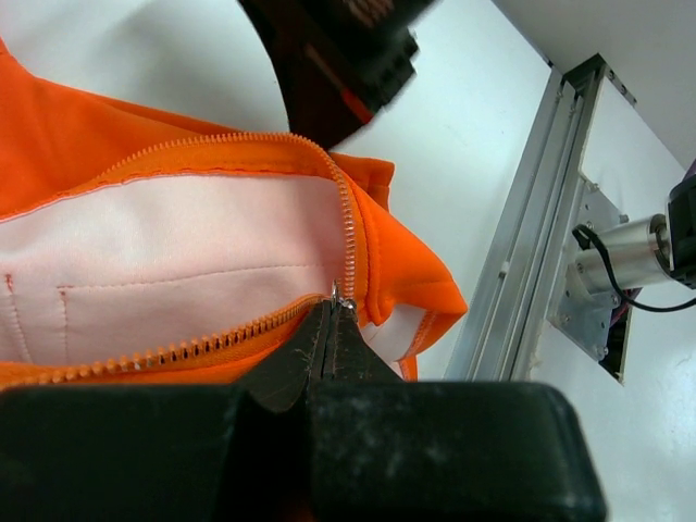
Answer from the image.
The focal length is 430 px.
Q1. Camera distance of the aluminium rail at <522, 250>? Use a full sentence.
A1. The estimated depth of the aluminium rail at <522, 250> from the camera is 0.427 m.

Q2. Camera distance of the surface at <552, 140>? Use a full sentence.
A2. The estimated depth of the surface at <552, 140> from the camera is 0.501 m.

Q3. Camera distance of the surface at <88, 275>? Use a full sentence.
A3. The estimated depth of the surface at <88, 275> from the camera is 0.155 m.

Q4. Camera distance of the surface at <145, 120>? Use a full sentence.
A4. The estimated depth of the surface at <145, 120> from the camera is 0.257 m.

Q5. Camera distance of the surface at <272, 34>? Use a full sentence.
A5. The estimated depth of the surface at <272, 34> from the camera is 0.224 m.

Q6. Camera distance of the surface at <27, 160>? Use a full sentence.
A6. The estimated depth of the surface at <27, 160> from the camera is 0.226 m.

